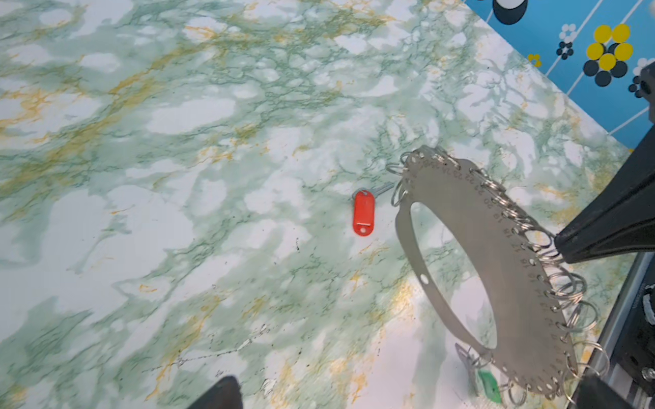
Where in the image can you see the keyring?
[468,199]

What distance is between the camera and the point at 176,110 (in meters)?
0.400

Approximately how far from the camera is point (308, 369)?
11.41 inches

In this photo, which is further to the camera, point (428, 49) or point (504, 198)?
point (428, 49)

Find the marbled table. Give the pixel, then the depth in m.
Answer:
[109,178], 0.353 m

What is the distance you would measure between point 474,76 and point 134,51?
0.456m

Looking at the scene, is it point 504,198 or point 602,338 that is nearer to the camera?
point 504,198

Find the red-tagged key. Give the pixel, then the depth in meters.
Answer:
(362, 212), 0.359 meters

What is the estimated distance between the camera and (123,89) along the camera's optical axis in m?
0.404

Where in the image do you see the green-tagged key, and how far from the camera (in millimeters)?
(488,385), 284 millimeters

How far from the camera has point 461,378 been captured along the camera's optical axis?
29.4 cm

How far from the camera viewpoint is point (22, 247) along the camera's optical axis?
12.52 inches

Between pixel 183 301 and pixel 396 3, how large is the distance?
541 millimetres

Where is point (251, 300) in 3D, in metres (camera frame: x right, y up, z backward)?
(-0.059, -0.076, -0.312)

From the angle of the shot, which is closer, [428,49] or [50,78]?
[50,78]

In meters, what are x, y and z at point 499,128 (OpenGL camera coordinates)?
(0.257, 0.106, -0.466)

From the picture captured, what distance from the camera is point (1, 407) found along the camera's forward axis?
26.9 centimetres

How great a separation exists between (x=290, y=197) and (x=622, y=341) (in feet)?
1.292

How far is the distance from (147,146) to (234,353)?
0.205 meters

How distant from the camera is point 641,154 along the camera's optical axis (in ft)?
0.415

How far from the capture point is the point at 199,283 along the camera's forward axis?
0.316 meters
